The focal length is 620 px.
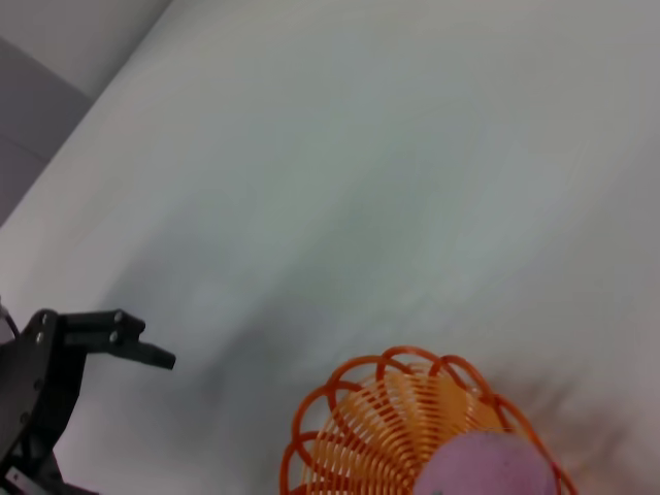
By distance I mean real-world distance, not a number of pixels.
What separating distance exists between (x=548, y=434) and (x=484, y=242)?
3.99 inches

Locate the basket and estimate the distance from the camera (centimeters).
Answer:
(376, 427), 28.2 centimeters

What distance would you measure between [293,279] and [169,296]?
11.7 cm

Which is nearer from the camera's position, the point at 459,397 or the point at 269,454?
the point at 459,397

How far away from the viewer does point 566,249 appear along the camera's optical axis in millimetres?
300

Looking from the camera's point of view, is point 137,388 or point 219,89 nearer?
point 137,388

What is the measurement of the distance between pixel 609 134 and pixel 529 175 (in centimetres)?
4.2

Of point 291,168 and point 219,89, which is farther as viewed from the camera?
point 219,89

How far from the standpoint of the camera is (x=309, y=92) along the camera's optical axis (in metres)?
0.466

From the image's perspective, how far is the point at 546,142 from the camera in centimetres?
33.1

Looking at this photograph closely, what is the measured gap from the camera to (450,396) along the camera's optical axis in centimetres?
27.0

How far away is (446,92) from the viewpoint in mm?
387

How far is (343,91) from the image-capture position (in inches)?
17.49

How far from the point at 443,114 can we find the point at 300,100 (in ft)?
0.429

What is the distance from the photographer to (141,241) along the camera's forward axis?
20.06 inches

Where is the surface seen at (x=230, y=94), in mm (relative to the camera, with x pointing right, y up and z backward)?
(-90, 130, -528)

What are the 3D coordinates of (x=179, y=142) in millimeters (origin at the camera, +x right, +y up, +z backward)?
(-135, 92, -541)

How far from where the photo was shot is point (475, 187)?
34.4 centimetres

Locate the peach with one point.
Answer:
(485, 467)
